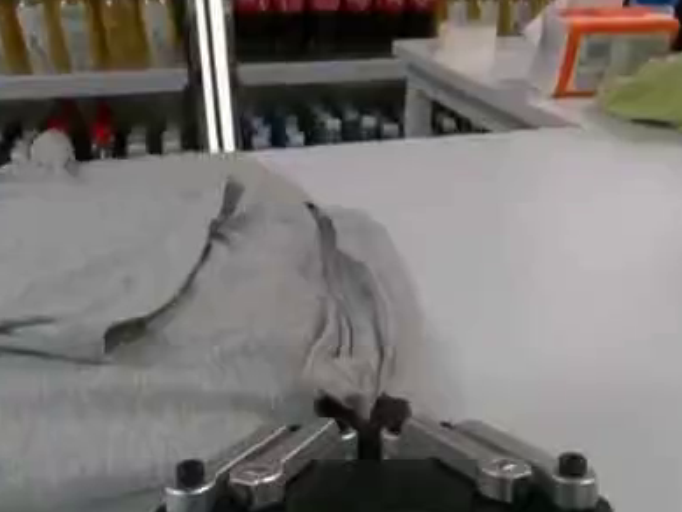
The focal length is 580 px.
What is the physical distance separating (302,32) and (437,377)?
1.127 m

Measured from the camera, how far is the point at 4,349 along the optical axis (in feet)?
0.806

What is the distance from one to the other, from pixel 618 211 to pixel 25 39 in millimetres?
1106

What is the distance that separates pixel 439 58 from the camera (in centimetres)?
96.2

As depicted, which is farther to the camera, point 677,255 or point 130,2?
point 130,2

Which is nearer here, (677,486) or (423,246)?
(677,486)

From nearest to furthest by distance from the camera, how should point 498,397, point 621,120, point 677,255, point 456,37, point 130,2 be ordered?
1. point 498,397
2. point 677,255
3. point 621,120
4. point 456,37
5. point 130,2

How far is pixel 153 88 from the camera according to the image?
122.3 centimetres

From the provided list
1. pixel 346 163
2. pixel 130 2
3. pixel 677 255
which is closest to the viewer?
pixel 677 255

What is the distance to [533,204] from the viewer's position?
45.2 cm

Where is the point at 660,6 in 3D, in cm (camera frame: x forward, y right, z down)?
(85.0, 46.4, -36.2)

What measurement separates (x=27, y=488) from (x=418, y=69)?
104.9 centimetres

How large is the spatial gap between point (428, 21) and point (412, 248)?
1.052m

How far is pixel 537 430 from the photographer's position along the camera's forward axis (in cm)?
24.7

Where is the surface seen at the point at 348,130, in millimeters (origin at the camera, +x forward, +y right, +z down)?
(1331, 16, -281)

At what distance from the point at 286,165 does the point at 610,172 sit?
0.288 m

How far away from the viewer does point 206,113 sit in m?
1.166

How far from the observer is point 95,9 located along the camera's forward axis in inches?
44.45

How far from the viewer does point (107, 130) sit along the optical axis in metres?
1.253

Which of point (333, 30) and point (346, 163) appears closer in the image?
point (346, 163)

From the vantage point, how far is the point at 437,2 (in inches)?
50.23

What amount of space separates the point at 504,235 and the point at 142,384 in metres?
0.268

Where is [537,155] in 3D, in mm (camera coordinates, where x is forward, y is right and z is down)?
(549, 185, -94)
